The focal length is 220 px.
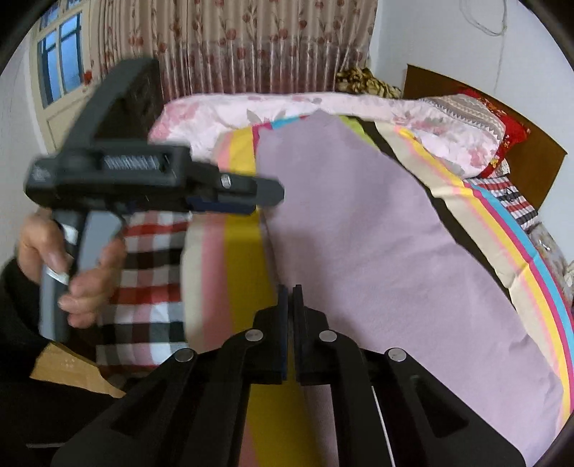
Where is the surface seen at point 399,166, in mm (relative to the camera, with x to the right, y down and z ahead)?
(143, -91, 252)

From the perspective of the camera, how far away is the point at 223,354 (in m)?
0.07

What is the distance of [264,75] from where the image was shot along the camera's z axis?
155.9 cm

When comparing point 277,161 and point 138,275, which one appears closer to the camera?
point 277,161

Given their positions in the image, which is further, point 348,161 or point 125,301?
point 125,301

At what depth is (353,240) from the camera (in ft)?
0.59

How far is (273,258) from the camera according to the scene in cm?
18.4

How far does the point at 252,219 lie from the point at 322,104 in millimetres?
971

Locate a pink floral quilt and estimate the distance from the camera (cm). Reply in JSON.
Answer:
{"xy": [251, 108], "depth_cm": 66.9}

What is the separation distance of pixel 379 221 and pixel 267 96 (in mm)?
973

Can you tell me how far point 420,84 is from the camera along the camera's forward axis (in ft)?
4.22

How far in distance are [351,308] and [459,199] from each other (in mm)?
285

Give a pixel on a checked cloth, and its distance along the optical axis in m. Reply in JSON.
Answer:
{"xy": [151, 269], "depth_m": 0.369}

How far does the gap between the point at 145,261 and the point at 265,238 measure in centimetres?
31.9

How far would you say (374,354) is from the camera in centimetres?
7.2

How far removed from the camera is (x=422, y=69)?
1192 millimetres

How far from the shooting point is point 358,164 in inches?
10.15

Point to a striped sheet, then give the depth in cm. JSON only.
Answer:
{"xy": [244, 259], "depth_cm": 18.6}

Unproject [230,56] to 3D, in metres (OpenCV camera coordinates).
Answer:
(-0.469, -1.493, 1.340)

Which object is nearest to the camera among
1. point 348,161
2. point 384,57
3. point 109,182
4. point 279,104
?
point 109,182
